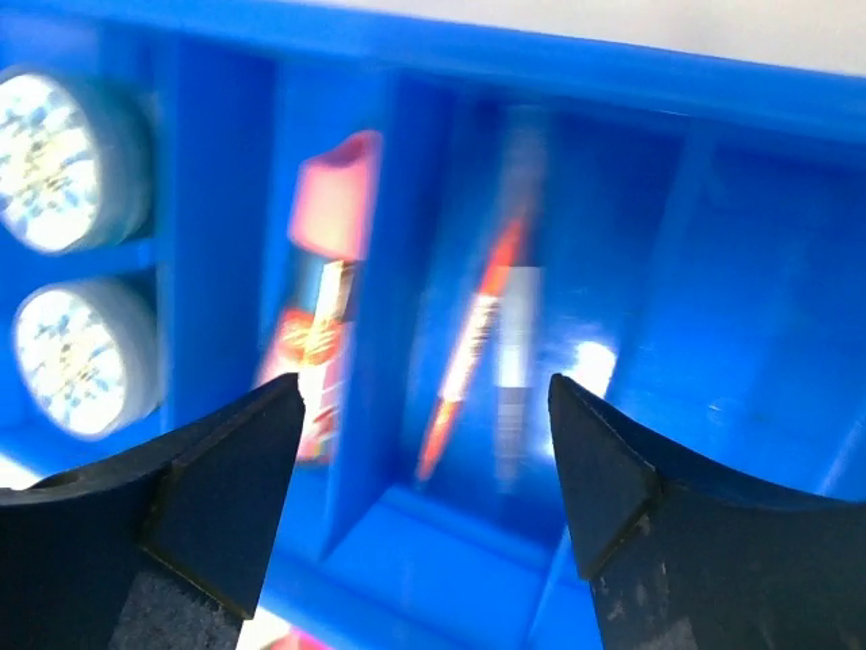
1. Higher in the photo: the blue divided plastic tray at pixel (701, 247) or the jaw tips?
the blue divided plastic tray at pixel (701, 247)
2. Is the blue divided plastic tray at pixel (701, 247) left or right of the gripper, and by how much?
94 millimeters to the right
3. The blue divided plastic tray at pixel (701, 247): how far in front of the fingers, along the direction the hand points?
55 millimeters
